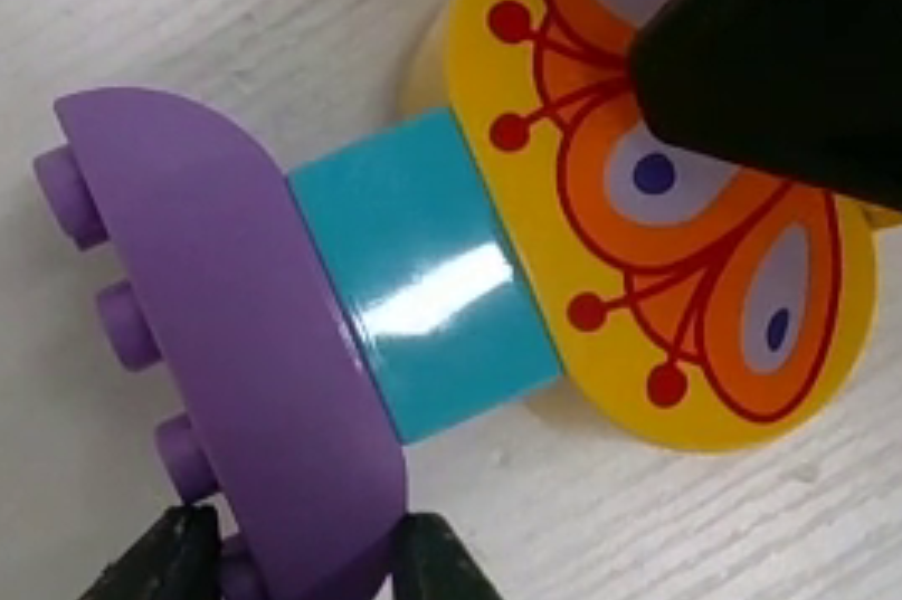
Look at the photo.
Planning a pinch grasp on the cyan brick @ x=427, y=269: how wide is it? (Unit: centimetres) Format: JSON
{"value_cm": 1.9}
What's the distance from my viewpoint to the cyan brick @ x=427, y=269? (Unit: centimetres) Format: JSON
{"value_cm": 13.7}
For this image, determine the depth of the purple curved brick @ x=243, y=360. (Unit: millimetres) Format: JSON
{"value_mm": 134}
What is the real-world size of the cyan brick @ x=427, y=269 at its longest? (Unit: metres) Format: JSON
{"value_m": 0.031}
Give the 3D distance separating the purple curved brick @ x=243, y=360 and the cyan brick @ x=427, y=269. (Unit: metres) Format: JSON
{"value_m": 0.021}
